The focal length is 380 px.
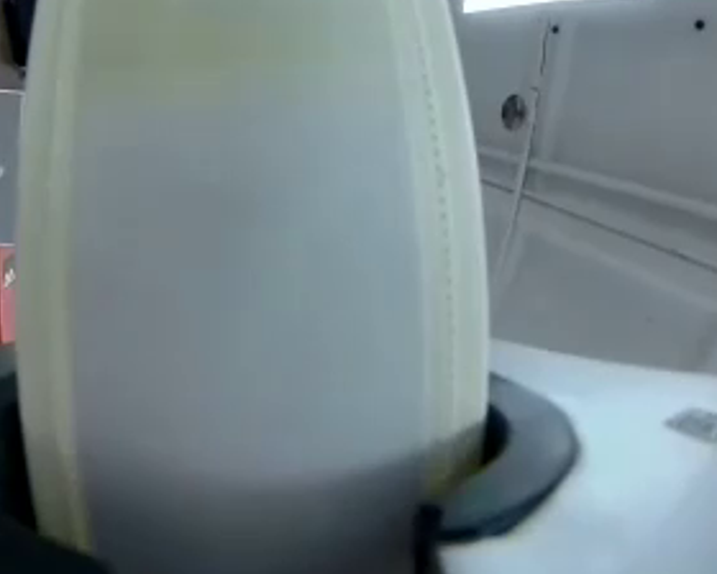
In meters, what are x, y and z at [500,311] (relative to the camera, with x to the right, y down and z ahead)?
(1.103, 0.217, 3.261)

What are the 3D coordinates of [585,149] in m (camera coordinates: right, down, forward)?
(1.585, -0.800, 2.550)

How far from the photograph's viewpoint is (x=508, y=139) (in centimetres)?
304.9

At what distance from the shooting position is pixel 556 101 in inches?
103.56

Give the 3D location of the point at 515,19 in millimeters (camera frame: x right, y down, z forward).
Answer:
(1430, -1990, 2715)

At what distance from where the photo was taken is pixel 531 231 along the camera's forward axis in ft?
9.19

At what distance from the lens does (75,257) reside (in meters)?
0.06

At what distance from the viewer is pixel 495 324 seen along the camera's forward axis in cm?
330.5

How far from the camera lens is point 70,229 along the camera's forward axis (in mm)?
54

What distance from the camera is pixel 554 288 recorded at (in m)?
2.86

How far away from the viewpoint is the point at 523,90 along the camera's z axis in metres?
2.84

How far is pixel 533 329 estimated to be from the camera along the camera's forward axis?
302.4 cm
